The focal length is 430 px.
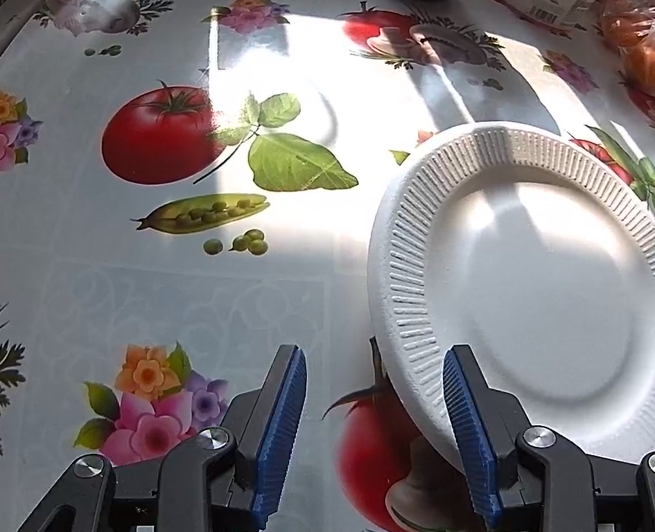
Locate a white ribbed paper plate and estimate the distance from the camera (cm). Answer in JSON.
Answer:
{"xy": [526, 282], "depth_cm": 16.7}

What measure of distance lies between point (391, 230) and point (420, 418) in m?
0.067

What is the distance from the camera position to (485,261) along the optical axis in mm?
167

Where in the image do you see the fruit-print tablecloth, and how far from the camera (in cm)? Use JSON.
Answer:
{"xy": [152, 282], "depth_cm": 15.8}

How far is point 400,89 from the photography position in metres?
0.225

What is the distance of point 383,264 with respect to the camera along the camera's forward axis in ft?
0.478

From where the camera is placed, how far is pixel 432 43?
0.256m

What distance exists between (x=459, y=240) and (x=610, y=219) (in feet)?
0.315

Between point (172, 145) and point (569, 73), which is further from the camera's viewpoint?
point (569, 73)

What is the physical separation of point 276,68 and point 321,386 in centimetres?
17.3

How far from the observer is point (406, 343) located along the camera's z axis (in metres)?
0.138

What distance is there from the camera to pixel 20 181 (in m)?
0.171

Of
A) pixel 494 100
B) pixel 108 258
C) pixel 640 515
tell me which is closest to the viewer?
pixel 640 515

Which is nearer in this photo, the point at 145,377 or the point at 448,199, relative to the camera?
the point at 145,377

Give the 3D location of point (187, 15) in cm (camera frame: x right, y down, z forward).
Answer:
(-10.1, -16.9, 24.5)

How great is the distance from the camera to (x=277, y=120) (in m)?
0.203

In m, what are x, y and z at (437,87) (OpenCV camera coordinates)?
(0.064, -0.106, 0.231)

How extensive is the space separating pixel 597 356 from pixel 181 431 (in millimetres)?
172

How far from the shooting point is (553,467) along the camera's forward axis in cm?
6.4
